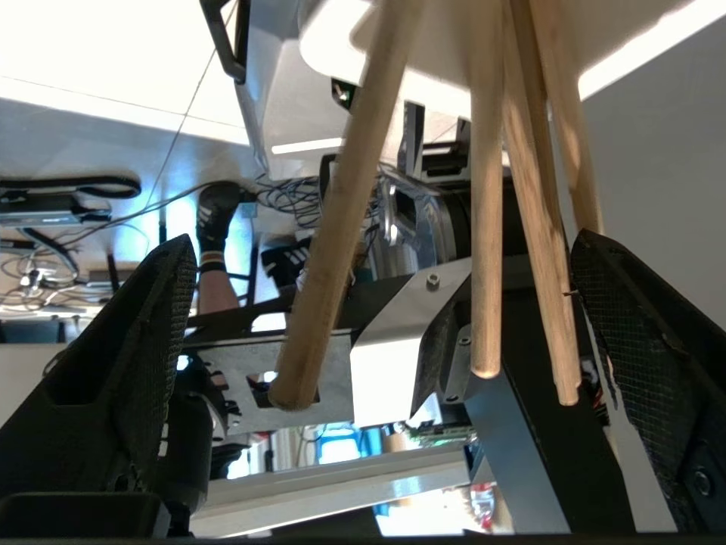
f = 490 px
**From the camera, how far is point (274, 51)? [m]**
0.534 meters

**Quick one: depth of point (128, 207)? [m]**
1.300 meters

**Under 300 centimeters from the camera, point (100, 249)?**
yep

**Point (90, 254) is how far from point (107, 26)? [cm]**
95.8 centimeters

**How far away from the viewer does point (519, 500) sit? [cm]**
32.6 centimeters

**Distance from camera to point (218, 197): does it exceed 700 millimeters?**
yep

